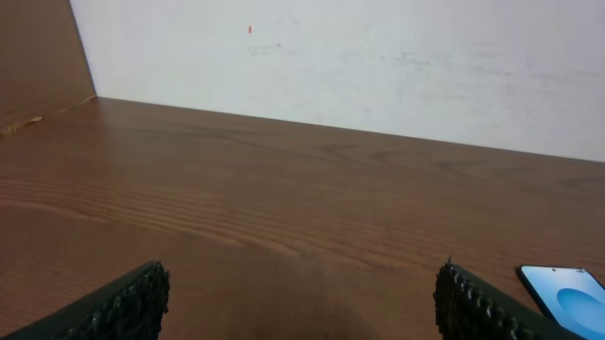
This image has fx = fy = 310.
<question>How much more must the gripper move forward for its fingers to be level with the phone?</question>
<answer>The phone: 14.4 cm.</answer>
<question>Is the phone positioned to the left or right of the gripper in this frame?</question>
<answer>The answer is right.</answer>
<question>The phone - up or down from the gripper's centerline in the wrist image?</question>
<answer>Down, in the image.</answer>
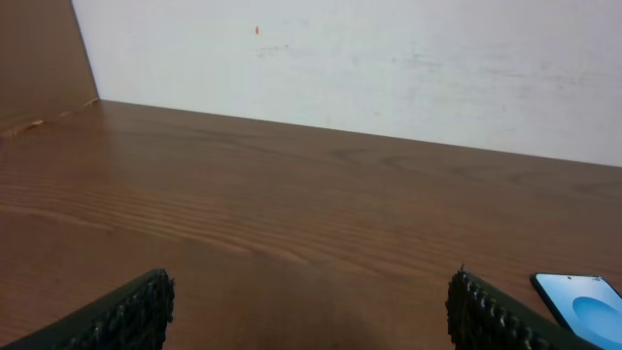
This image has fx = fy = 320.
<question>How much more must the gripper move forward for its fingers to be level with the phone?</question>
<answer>The phone: 14.4 cm.</answer>
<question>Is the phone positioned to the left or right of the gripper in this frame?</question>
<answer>The answer is right.</answer>
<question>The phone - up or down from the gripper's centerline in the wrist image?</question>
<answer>Down, in the image.</answer>
